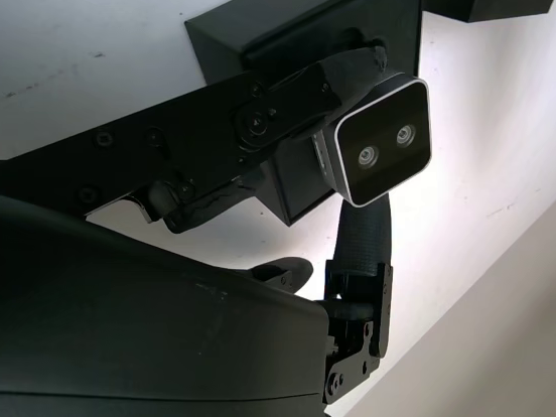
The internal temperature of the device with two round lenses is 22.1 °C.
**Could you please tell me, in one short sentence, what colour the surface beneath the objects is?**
The surface is white.

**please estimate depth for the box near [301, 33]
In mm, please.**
125 millimetres

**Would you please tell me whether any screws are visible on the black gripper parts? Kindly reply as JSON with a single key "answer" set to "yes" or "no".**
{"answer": "yes"}

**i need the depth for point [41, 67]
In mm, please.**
124 millimetres

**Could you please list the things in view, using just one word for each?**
gripper, camera, box, table

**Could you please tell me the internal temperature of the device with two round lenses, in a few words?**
It is 22.1 °C.

